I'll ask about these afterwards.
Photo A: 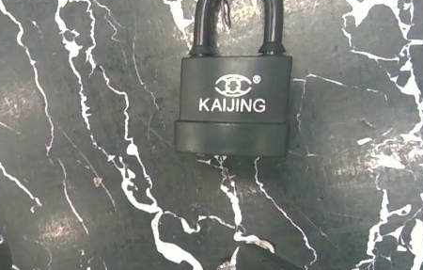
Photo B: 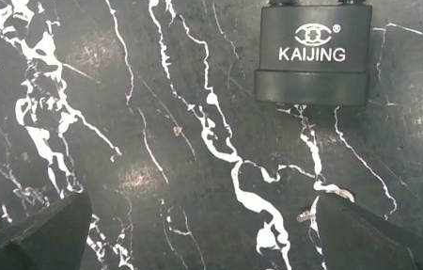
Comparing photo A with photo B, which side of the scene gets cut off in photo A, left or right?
Left
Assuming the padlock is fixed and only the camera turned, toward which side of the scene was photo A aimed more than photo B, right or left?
Right
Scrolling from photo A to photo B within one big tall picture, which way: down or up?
Down
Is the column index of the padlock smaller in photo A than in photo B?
Yes
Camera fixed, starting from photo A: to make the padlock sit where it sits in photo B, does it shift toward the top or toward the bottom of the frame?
Toward the top
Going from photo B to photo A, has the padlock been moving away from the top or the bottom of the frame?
The top
